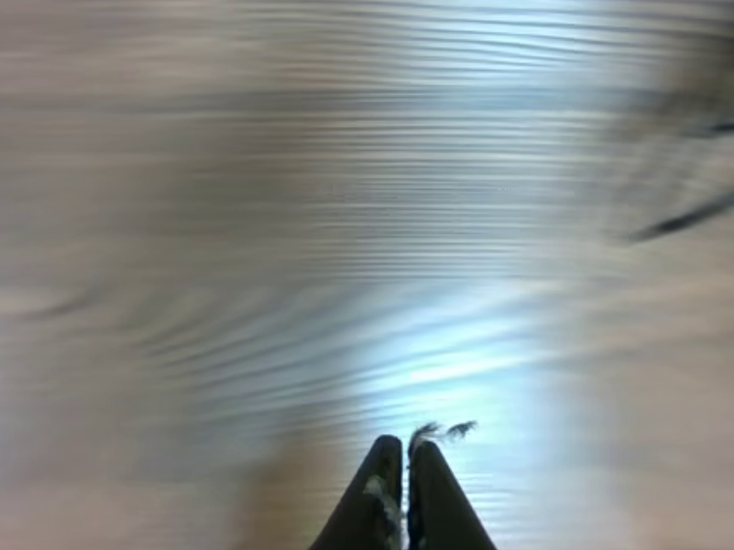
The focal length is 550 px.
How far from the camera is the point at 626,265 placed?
0.26 m

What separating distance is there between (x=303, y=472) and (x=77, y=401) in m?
0.12

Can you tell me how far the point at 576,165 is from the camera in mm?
246

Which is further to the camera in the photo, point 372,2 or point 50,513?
point 50,513

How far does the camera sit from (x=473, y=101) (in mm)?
238

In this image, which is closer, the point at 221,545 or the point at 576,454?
the point at 576,454

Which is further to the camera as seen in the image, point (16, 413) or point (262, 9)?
point (16, 413)

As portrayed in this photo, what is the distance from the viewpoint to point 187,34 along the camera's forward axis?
232 mm

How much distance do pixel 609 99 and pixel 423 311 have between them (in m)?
0.13

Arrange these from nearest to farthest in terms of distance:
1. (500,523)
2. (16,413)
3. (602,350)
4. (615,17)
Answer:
(615,17) < (602,350) < (16,413) < (500,523)

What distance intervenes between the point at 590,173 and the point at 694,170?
0.05 meters

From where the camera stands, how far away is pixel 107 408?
11.87 inches

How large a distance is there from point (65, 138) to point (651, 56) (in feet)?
0.84

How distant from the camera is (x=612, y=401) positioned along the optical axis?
293 mm

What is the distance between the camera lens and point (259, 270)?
0.27 m

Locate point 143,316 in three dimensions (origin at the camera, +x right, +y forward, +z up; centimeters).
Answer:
(-10.9, 28.1, -2.0)

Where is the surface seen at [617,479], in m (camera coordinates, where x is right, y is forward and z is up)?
(0.147, 0.313, -0.121)

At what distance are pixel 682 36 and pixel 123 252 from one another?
0.27 metres

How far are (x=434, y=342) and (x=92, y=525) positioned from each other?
8.96 inches

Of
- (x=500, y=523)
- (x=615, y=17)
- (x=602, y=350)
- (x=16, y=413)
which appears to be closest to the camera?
(x=615, y=17)

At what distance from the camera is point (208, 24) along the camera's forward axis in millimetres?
230

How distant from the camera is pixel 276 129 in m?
0.24

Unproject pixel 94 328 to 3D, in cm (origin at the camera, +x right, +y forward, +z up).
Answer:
(-13.4, 28.4, -2.6)
